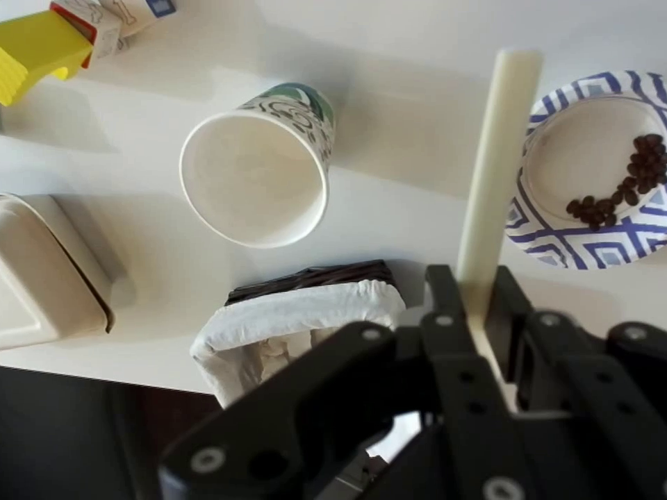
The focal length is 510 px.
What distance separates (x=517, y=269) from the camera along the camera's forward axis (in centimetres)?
43.3

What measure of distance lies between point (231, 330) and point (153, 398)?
0.49 m

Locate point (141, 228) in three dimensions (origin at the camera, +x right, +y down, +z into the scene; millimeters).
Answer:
(-176, -20, 486)

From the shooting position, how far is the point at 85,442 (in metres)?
0.90

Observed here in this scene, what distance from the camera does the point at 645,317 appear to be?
1.423 ft

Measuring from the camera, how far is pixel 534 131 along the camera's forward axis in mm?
345

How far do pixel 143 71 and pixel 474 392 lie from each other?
390 millimetres

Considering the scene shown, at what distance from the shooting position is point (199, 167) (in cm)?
31.9

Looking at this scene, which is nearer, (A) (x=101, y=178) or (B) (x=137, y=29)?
(B) (x=137, y=29)

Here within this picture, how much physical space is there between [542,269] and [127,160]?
0.37 metres

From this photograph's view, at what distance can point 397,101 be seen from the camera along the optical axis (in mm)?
376

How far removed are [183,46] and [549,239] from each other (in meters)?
0.32

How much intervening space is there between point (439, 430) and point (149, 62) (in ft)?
1.27

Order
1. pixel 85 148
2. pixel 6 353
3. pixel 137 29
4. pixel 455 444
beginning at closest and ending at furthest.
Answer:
1. pixel 455 444
2. pixel 137 29
3. pixel 85 148
4. pixel 6 353

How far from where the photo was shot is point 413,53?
35.5cm

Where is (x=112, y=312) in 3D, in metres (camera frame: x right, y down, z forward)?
(-0.208, 0.060, 0.502)

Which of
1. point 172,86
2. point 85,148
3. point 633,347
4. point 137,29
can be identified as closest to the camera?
point 633,347

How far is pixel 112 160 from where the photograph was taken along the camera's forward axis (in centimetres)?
45.1

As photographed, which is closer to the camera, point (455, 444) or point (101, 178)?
point (455, 444)

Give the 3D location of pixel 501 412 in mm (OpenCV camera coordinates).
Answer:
(29, 28, 86)

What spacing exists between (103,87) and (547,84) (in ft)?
1.10

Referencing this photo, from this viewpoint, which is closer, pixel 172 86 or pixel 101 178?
pixel 172 86

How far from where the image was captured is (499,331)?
0.15 meters
